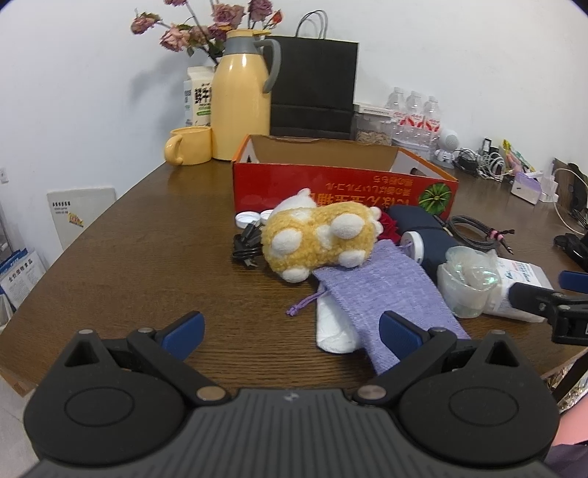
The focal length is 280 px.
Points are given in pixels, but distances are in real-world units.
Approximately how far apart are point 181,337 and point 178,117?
0.86 meters

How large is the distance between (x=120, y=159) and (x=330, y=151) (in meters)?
0.76

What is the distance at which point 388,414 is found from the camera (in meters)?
0.05

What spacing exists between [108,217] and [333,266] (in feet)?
1.10

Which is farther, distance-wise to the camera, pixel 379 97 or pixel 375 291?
pixel 379 97

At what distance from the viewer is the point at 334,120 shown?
685mm

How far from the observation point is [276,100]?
2.180 feet

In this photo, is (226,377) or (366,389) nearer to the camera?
(366,389)

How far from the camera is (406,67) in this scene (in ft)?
2.26

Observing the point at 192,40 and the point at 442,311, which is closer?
the point at 442,311

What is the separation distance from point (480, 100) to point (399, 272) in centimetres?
95.2

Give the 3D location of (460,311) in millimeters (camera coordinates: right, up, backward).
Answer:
(148, -58, -204)

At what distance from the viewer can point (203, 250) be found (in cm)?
28.9

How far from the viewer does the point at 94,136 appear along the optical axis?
29.88 inches

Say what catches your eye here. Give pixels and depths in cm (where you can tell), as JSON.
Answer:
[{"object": "purple drawstring pouch", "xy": [386, 291], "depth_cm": 20.4}, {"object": "black plug cable", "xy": [246, 246]}, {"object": "yellow plush toy", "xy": [320, 243], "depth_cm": 22.4}]

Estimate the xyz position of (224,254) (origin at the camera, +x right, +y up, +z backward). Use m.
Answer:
(-0.072, -0.009, -0.284)

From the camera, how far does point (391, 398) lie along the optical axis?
5.8cm

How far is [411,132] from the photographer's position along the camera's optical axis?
2.472 ft
